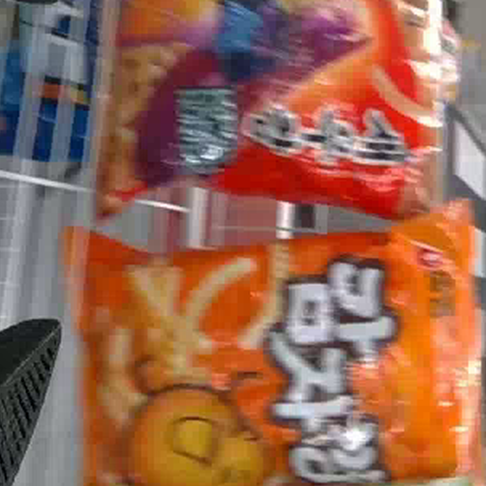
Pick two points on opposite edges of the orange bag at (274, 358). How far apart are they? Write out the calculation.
Physical span ≈ 21.1 cm
Endpoints: (84, 372), (481, 343)
Apparent span = √((481 − 84)² + (372 − 343)²) = 398 px
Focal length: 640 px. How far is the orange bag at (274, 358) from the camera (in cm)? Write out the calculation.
Distance = focal length × physical span ÷ apparent span = 640 × 21.1 ÷ 398 = 33.9 cm
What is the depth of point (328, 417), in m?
0.317
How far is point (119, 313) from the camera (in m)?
0.325
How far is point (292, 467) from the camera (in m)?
0.320
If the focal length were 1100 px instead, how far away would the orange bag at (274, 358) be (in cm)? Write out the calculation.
Distance = focal length × physical span ÷ apparent span = 1100 × 21.1 ÷ 398 = 58.3 cm
